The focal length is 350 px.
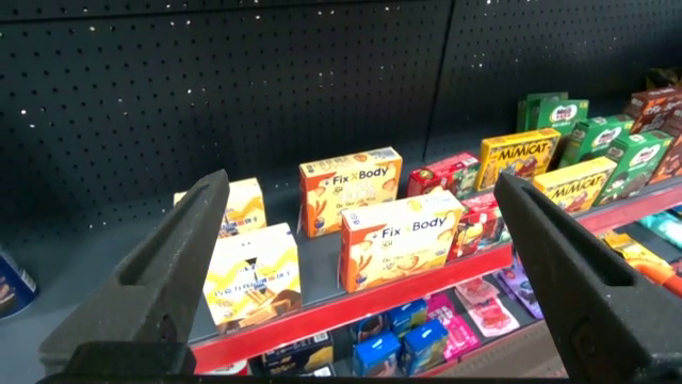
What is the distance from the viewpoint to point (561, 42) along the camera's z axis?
781 millimetres

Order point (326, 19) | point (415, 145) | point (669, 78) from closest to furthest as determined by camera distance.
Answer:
point (326, 19) < point (415, 145) < point (669, 78)

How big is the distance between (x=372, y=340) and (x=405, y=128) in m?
0.490

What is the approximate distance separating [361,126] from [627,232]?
4.137ft

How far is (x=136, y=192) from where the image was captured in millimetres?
620

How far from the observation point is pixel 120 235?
24.35 inches

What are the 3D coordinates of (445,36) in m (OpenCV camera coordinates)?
(0.206, -0.294, 0.667)

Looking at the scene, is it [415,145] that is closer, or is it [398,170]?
[398,170]

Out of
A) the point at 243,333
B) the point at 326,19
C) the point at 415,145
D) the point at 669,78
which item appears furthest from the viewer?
the point at 669,78

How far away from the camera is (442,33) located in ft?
2.163

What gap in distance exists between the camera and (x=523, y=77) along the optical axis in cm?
80.1

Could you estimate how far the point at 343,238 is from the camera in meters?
0.479

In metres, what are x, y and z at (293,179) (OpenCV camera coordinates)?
(-0.095, -0.021, 0.728)

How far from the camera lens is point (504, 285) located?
1255mm

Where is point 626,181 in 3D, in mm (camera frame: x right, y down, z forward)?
(585, -16, 702)

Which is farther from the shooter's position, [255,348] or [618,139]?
[618,139]

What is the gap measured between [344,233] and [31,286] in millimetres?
460

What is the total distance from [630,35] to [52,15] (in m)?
1.173

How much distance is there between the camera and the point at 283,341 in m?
0.492

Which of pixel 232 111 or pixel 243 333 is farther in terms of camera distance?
pixel 232 111

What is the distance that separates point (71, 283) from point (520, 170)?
33.20 inches

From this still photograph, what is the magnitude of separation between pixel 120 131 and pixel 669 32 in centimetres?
129.6

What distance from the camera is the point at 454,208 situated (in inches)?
19.25
